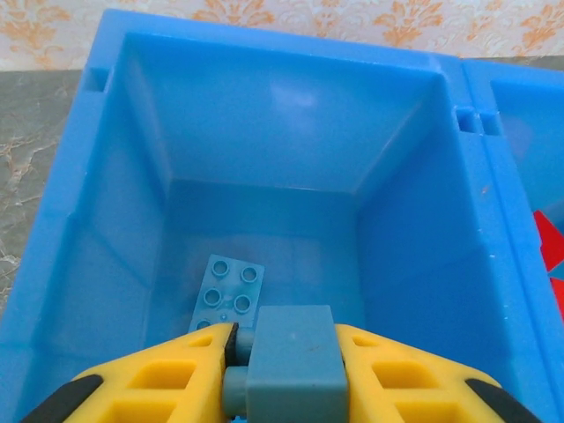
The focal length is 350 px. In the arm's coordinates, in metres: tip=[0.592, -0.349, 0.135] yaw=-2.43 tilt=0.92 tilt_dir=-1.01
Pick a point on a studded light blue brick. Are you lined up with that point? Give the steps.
Studded light blue brick: pixel (292, 374)
Where the gripper would land, going straight down: (282, 340)
Gap right in the image: about -0.003 m
Gap up in the image: about -0.009 m
Image right, in the arm's axes = (cos(yaw), sin(yaw)) = (cos(-2.43), sin(-2.43)) = (-0.757, -0.653)
Image up, in the arm's axes = (-sin(yaw), cos(yaw)) = (0.653, -0.757)
Move = gap right * image right + gap up * image up = -0.003 * (-0.757, -0.653) + (-0.009) * (0.653, -0.757) = (-0.004, 0.009) m
Goal = tip + move = (0.592, -0.349) + (-0.004, 0.009) = (0.588, -0.340) m
Distance to move = sqrt((-0.004)^2 + 0.009^2) = 0.010 m
Lined up (within 0.02 m)? 0.010 < 0.02, so yes
